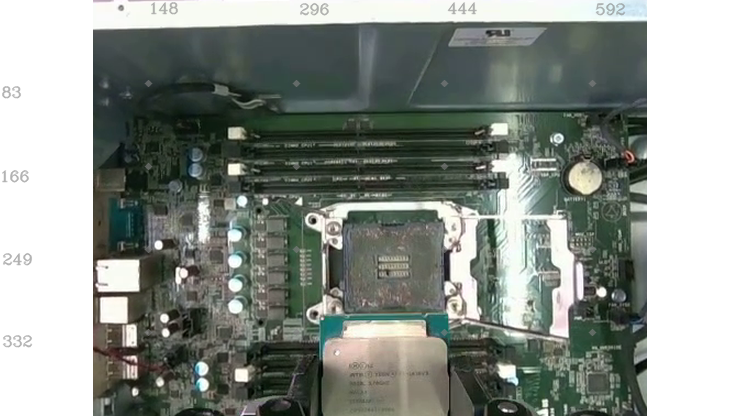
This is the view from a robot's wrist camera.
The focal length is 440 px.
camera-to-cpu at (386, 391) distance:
148mm
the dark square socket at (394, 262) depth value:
258mm
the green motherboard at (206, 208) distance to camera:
257mm
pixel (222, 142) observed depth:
257mm
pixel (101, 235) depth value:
233mm
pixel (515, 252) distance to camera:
262mm
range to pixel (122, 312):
228mm
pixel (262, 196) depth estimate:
257mm
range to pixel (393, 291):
257mm
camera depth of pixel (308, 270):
258mm
